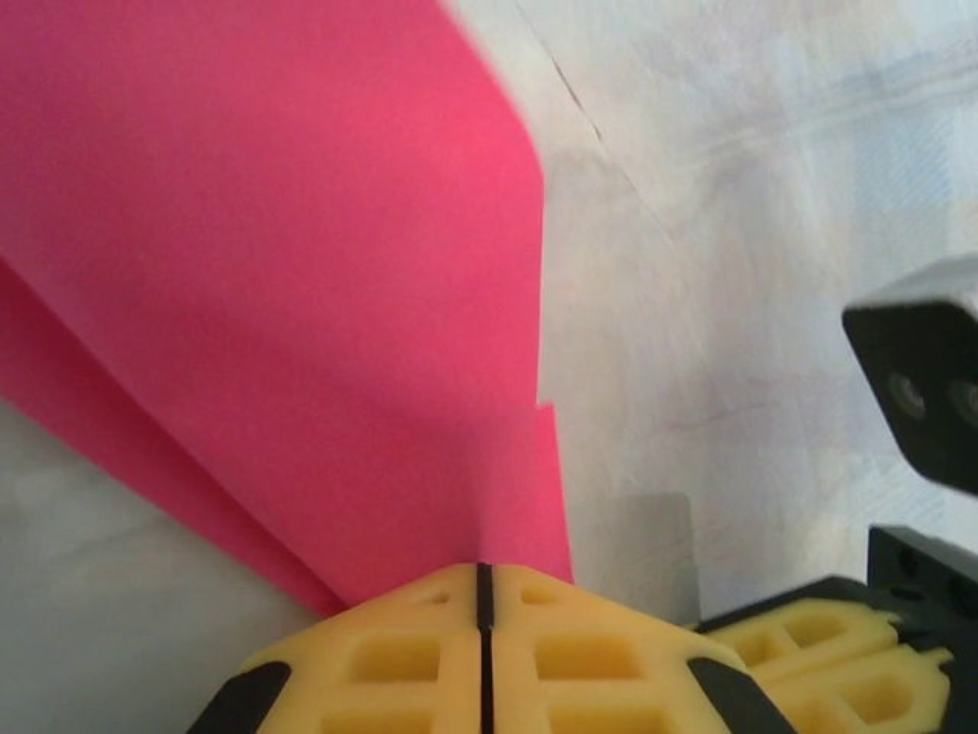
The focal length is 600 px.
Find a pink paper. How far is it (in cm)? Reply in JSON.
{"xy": [272, 205], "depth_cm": 7.3}
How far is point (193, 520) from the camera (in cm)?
7.0
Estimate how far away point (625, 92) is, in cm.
12.7
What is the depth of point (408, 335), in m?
0.086
